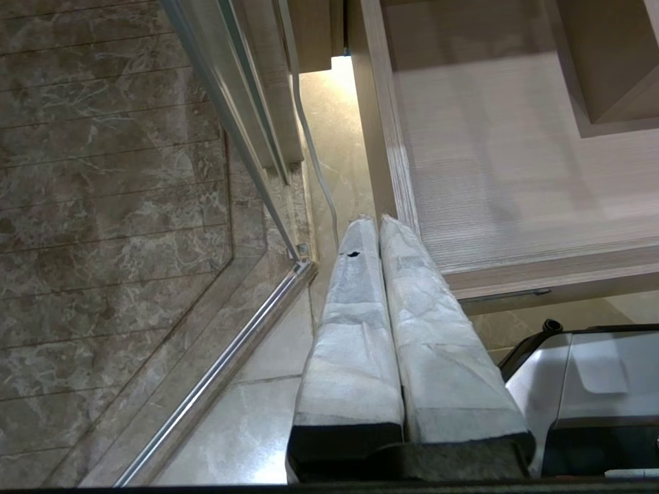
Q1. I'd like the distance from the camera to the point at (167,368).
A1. 689 mm

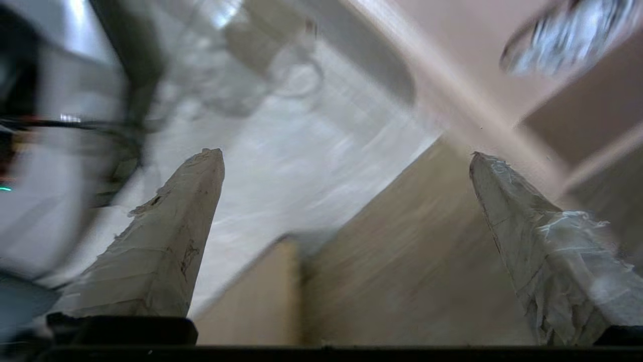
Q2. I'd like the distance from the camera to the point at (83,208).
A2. 533 mm

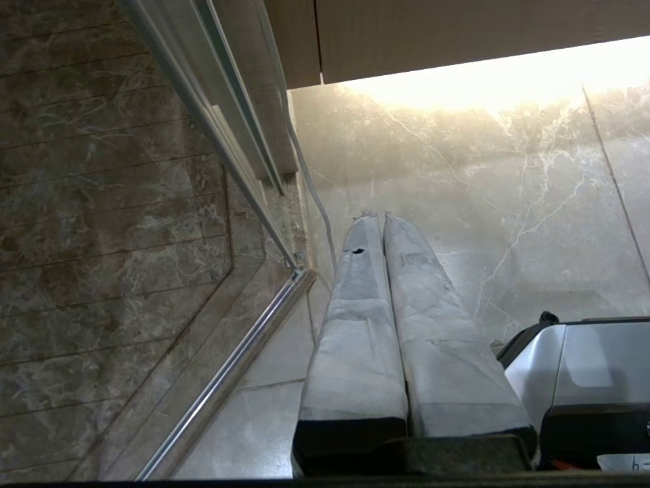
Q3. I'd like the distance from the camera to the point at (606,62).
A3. 867 mm

